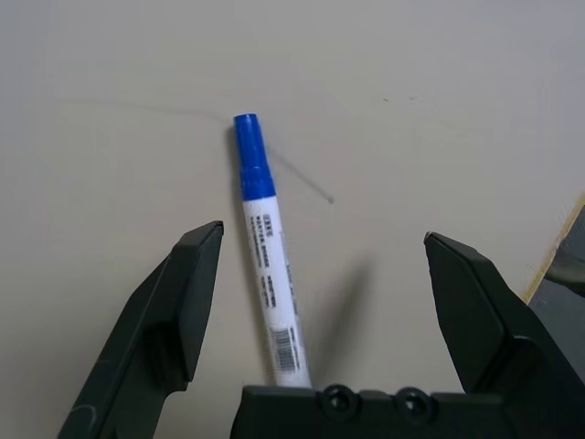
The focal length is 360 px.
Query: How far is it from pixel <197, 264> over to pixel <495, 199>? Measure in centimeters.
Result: 15.7 cm
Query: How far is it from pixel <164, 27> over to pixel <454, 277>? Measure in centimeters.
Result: 15.4 cm
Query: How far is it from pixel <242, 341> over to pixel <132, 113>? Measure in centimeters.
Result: 12.1 cm
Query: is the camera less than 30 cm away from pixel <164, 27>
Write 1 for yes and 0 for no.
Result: 1
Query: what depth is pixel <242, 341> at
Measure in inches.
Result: 7.2 in
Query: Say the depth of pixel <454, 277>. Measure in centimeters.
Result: 10.3 cm
